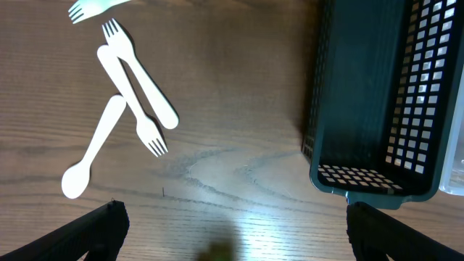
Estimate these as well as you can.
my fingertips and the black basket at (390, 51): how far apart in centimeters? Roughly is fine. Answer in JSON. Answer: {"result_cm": 32}
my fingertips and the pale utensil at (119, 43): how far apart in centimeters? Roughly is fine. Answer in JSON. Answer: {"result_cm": 29}
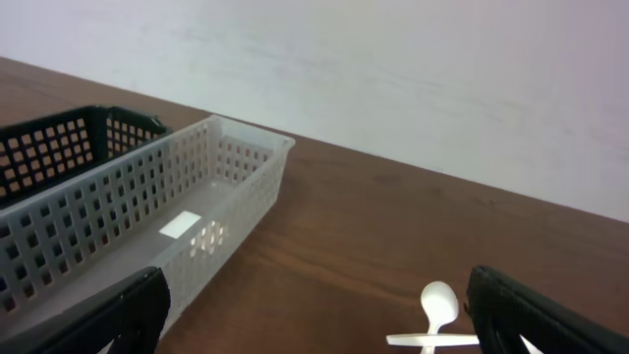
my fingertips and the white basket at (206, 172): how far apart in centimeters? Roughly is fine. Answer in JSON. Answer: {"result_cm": 37}
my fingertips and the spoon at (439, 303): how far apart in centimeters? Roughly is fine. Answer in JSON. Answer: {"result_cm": 28}
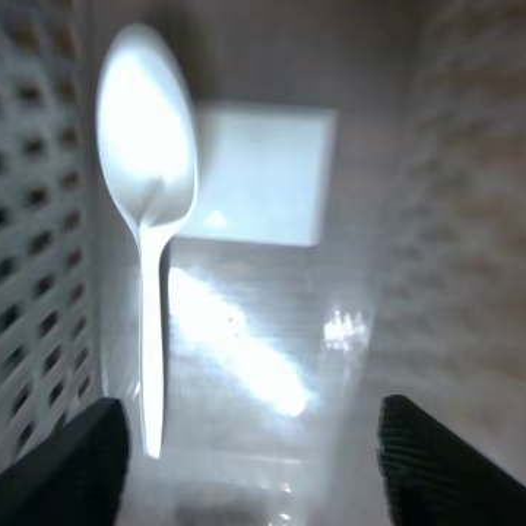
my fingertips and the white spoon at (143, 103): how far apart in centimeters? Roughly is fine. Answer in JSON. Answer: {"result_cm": 11}
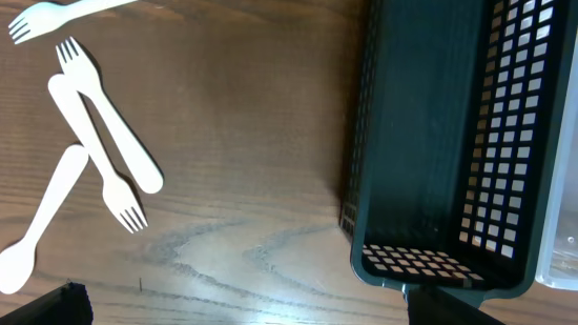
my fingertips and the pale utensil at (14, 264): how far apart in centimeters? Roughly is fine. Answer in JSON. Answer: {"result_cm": 32}
